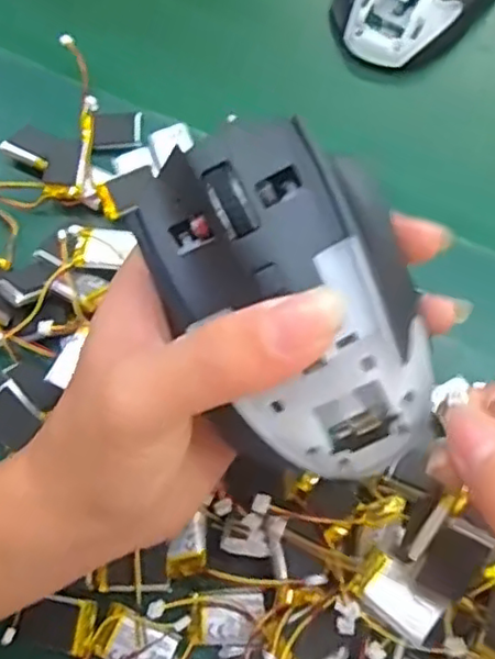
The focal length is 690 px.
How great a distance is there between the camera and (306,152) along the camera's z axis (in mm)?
193

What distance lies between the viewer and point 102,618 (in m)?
0.294

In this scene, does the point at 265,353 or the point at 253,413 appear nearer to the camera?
the point at 265,353

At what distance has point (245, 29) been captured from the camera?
70.6 cm

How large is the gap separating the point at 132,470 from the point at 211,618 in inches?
5.03

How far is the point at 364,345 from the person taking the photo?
19.5 cm

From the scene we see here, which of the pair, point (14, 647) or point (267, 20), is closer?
point (14, 647)

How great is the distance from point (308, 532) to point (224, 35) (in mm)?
582

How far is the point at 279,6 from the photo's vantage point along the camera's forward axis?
73.4cm

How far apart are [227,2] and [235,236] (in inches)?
23.83

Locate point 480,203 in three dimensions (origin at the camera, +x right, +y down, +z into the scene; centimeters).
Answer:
(30.6, -16.7, 91.2)

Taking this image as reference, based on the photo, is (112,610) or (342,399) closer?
(342,399)

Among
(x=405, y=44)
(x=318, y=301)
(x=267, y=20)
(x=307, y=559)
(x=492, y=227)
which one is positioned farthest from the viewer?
(x=492, y=227)

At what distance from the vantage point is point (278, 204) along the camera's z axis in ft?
0.629

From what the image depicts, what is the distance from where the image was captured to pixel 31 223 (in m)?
0.365

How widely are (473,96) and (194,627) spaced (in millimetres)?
759

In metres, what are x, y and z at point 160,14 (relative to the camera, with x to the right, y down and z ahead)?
(-0.089, -0.323, 0.677)

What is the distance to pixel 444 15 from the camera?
36.7 cm

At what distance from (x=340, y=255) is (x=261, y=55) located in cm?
61.2

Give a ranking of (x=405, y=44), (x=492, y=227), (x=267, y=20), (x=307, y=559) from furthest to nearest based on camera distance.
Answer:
(x=492, y=227) > (x=267, y=20) > (x=405, y=44) > (x=307, y=559)

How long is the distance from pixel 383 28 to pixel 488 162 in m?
0.562

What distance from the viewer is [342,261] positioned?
18.8cm

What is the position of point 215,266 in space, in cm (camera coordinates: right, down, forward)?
(-0.9, -1.8, 19.0)
